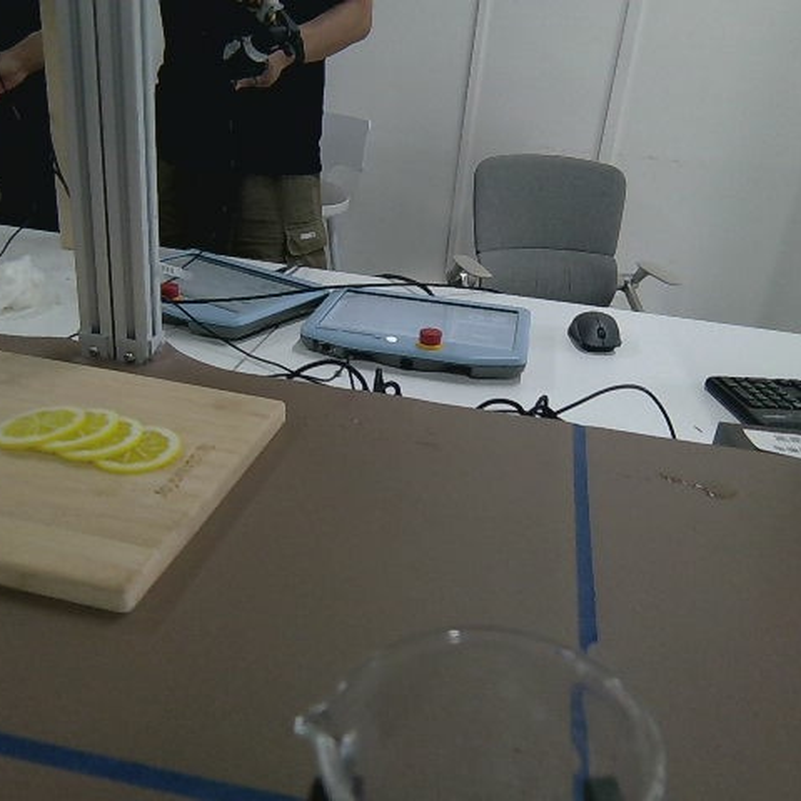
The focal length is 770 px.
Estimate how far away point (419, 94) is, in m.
2.35
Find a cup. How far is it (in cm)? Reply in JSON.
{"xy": [481, 713], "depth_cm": 34.1}
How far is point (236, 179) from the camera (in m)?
1.58
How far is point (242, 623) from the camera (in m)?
0.40
